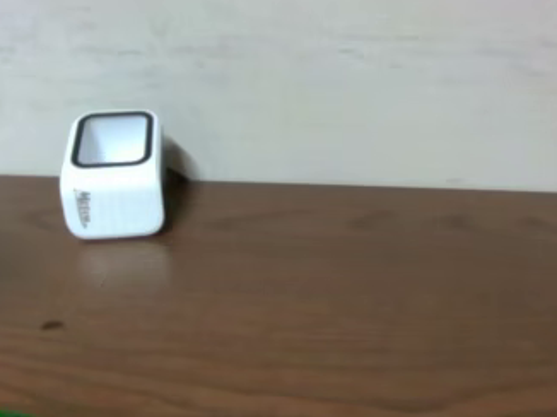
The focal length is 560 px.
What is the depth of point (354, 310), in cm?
41.4
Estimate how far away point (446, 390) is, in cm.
34.2
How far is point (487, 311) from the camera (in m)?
0.410
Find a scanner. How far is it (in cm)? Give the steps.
Position in the image: (118, 175)
Endpoints: (60, 176), (162, 173)
Apparent span = sqrt((162 - 60)^2 + (176 - 173)^2) = 102 px
Real span ≈ 8.8 cm
Depth = focal length * real span / apparent span = 560 * 8.8 / 102 = 48.3 cm
